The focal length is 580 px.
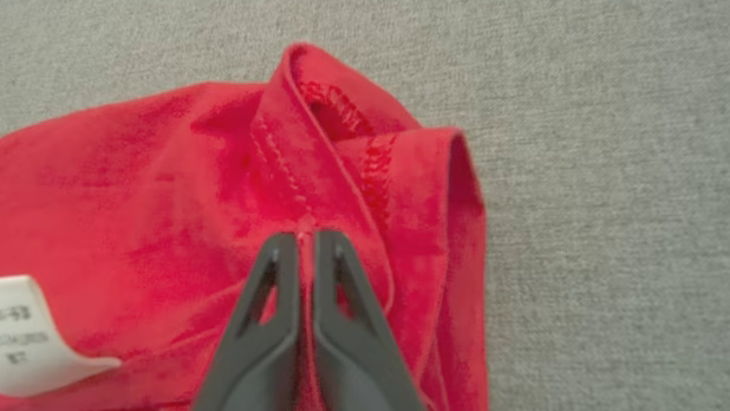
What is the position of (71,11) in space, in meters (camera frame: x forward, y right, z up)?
(0.260, -0.139, 0.093)

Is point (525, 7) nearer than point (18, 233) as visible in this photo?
No

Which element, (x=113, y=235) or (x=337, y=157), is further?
(x=113, y=235)

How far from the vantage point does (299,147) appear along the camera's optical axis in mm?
123

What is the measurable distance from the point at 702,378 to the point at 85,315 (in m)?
0.139

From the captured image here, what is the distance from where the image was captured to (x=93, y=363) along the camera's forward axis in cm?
12.0

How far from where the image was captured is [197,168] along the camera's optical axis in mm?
133

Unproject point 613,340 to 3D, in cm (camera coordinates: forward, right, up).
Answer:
(13.3, 5.3, -2.9)

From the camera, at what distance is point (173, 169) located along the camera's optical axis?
0.141 metres

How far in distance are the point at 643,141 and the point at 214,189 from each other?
106 millimetres

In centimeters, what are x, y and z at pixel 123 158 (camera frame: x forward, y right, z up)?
(15.8, -6.8, 1.3)

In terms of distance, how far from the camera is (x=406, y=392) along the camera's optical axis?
0.235 ft

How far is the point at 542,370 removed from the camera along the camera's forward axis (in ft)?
0.436

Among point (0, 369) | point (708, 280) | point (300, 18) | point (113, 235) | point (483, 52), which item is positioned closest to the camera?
point (0, 369)

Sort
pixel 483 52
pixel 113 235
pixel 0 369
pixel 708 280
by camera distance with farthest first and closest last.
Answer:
pixel 483 52 → pixel 113 235 → pixel 708 280 → pixel 0 369

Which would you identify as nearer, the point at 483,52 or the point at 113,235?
the point at 113,235

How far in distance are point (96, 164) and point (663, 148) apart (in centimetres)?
15.0

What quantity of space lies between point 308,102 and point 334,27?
0.276 ft

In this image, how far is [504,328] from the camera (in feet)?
0.455

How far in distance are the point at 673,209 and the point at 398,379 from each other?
0.326 feet

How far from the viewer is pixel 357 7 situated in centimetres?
20.6

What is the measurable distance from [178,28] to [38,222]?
102 millimetres

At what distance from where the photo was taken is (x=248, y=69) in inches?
7.99
